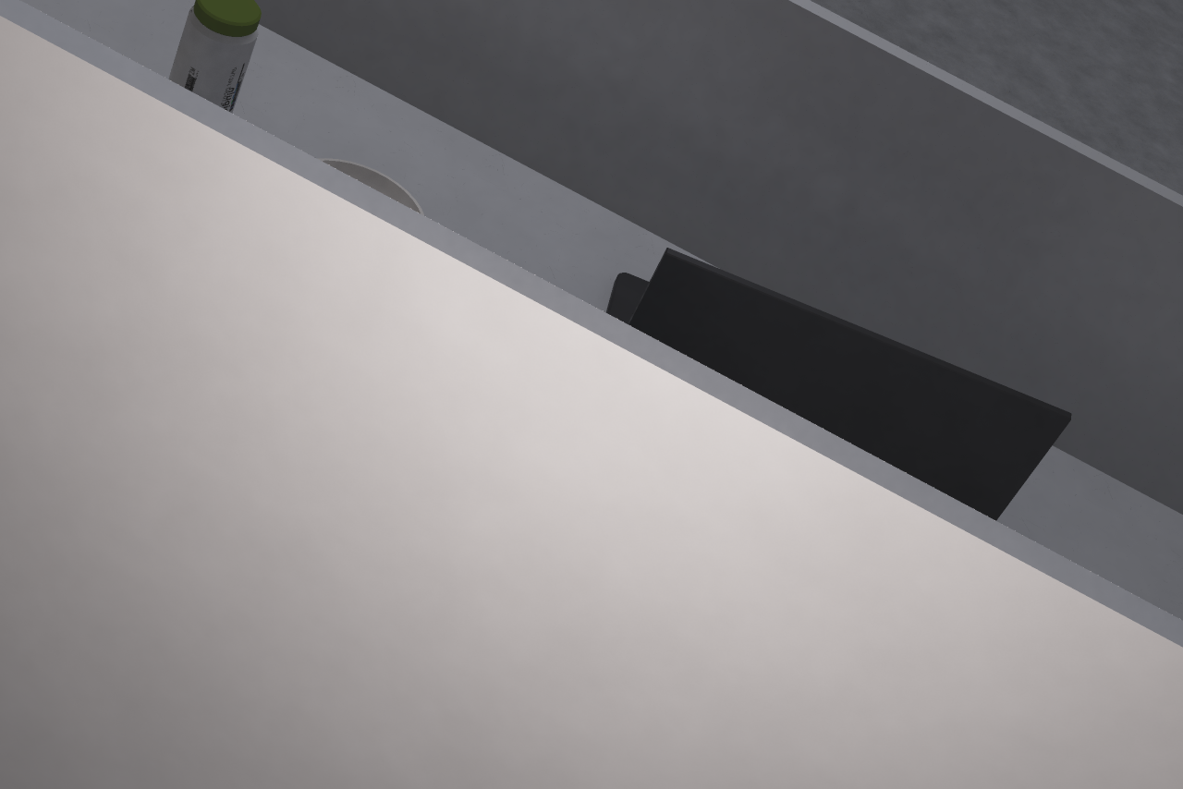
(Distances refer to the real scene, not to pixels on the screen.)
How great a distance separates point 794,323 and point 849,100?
44.5 centimetres

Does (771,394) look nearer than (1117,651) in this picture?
No

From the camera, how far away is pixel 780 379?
74.86 inches

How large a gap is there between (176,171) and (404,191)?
87.6cm

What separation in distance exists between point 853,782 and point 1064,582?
0.608ft

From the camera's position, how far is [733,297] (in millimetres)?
1853

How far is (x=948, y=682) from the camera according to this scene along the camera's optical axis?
4.021 ft

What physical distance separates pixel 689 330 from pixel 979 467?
263mm

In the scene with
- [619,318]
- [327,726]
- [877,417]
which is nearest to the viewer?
[327,726]

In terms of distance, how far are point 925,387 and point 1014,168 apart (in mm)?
419

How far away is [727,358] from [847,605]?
27.21 inches

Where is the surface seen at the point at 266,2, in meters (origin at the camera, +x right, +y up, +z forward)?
(-0.326, 0.394, 2.388)

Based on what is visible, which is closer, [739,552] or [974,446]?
[739,552]

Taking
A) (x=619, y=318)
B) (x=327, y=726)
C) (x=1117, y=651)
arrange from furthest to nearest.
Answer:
(x=619, y=318) > (x=327, y=726) > (x=1117, y=651)

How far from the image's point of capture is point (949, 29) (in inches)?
180.42

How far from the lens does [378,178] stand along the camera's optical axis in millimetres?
2093

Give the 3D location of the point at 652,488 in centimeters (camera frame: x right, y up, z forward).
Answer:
(3.1, -4.8, 122.2)

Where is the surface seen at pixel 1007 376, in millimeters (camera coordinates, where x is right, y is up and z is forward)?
(409, 18, 2337)

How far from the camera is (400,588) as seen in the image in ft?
4.317

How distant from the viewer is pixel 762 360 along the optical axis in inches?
74.48

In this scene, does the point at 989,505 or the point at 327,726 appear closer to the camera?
the point at 327,726

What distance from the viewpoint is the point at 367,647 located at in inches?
53.06

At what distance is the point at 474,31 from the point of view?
2328mm
